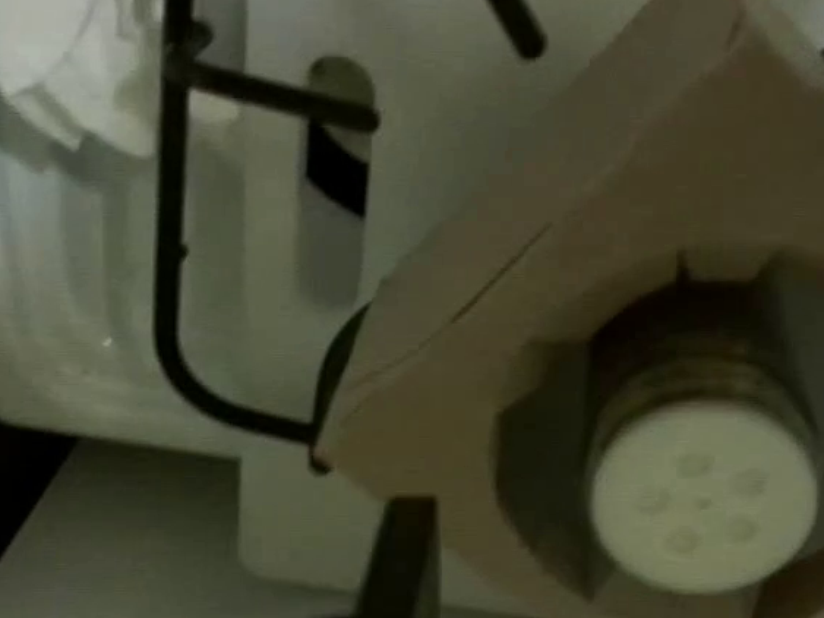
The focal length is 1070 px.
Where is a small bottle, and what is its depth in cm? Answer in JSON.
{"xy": [701, 437], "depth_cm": 17.6}
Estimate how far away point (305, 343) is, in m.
0.33
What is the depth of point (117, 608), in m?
0.37
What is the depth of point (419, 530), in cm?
14.3
